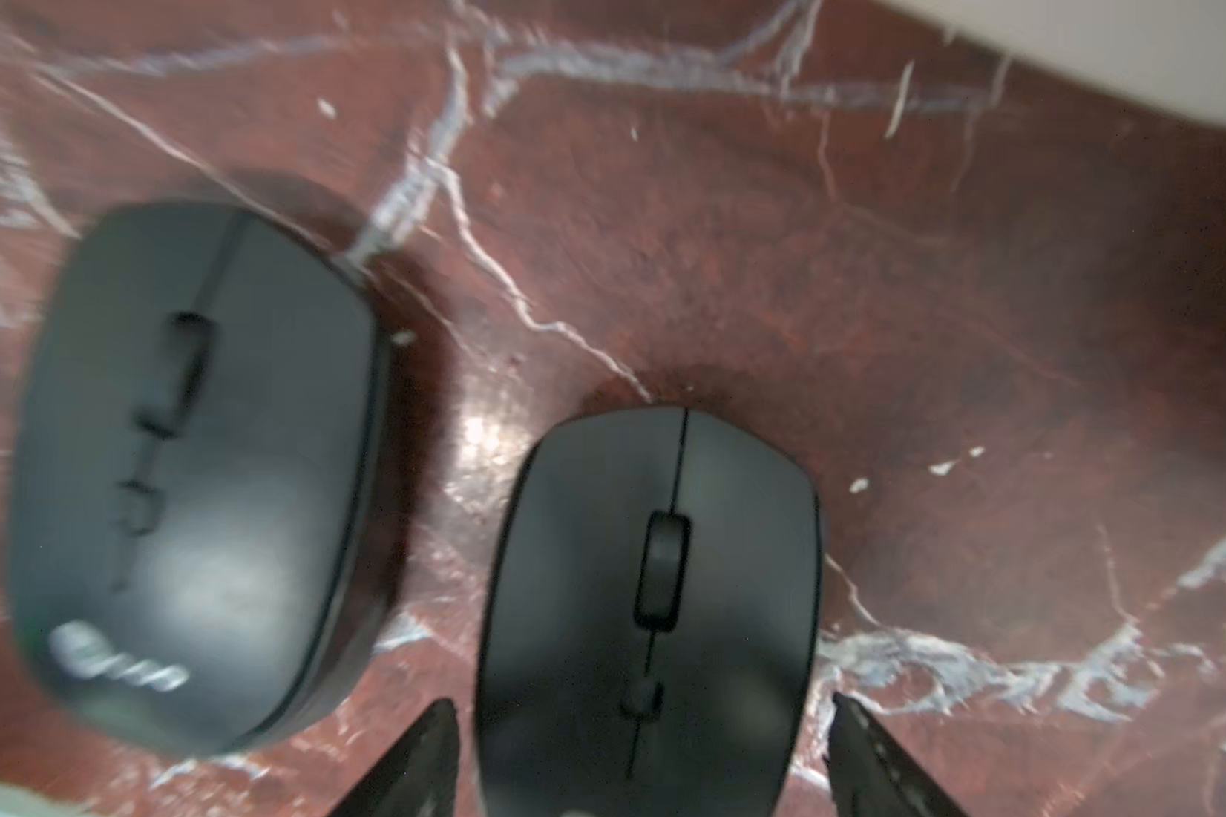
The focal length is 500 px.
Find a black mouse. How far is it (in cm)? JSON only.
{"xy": [655, 585], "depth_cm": 8.1}
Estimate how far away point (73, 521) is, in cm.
7.6
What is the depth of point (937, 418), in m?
0.09
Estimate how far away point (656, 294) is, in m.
0.09
